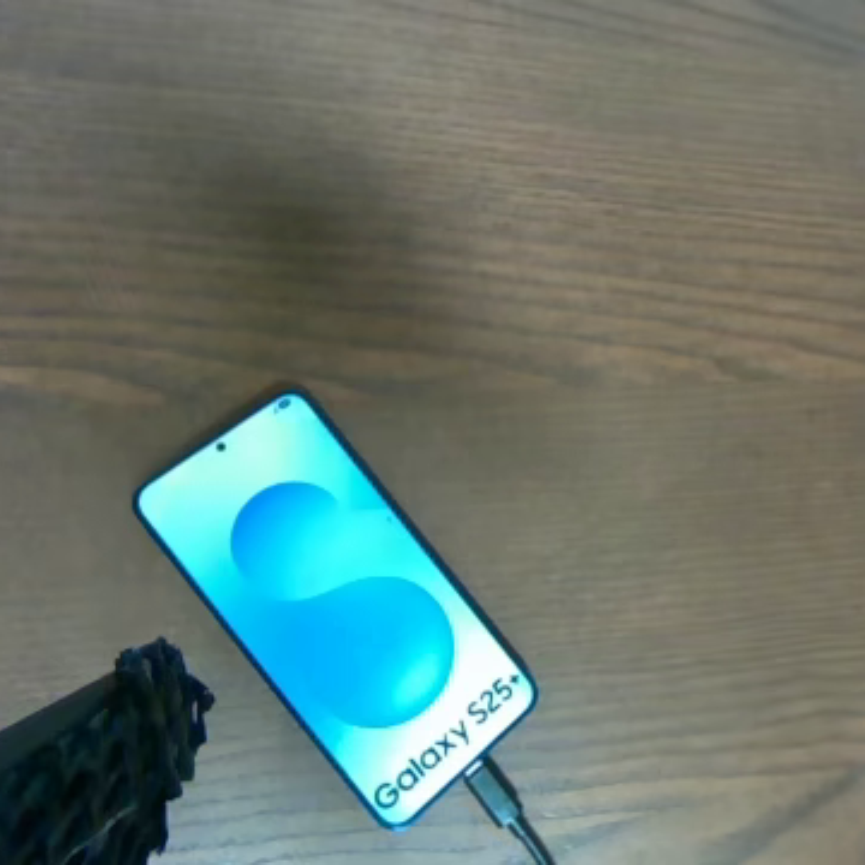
Left or right of the claw is the phone? Tell me briefly.
Answer:
The phone? left.
Compute the distance along the gripper's forward axis from the finger tips to the phone. [centimeters] A rough figure will do. Tell me briefly.
Answer:
Approximately 16 centimeters.
